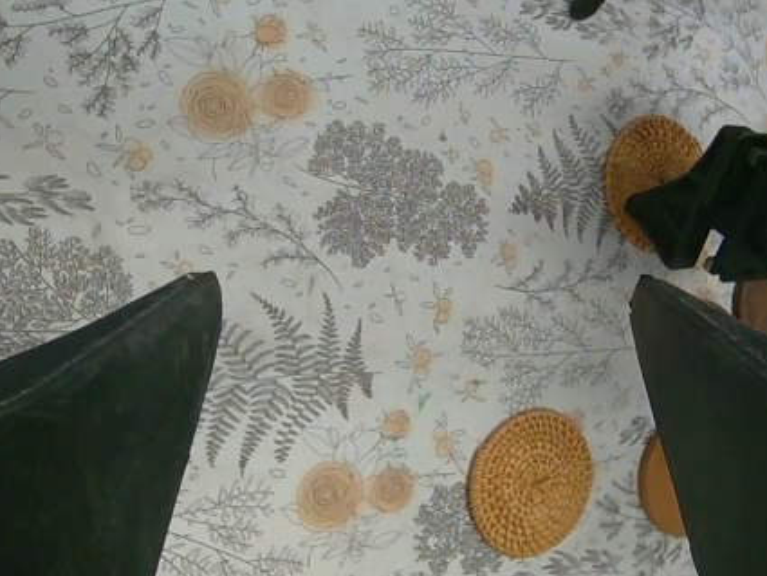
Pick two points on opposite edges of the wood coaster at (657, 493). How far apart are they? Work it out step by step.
Real span ≈ 6.7 cm
Opposite edges: (645, 449), (668, 533)
Span in the image = √((668 - 645)² + (533 - 449)²) = 87 px
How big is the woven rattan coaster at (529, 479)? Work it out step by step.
Real span ≈ 9.8 cm
Opposite edges: (481, 533), (580, 433)
Span in the image = √((580 - 481)² + (533 - 433)²) = 141 px
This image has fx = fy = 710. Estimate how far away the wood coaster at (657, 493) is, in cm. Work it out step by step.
Distance from the camera = focal length · real span / span in the image = 710 · 6.7 / 87 = 54.7 cm
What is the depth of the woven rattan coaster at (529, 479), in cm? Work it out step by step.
Distance from the camera = focal length · real span / span in the image = 710 · 9.8 / 141 = 49.3 cm
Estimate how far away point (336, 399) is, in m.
0.424
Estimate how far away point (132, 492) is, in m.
0.108
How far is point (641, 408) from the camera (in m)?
0.533
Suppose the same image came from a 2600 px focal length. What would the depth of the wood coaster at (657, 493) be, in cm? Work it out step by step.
Distance from the camera = focal length · real span / span in the image = 2600 · 6.7 / 87 = 200.2 cm
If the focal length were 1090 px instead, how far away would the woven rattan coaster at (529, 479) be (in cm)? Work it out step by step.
Distance from the camera = focal length · real span / span in the image = 1090 · 9.8 / 141 = 75.8 cm
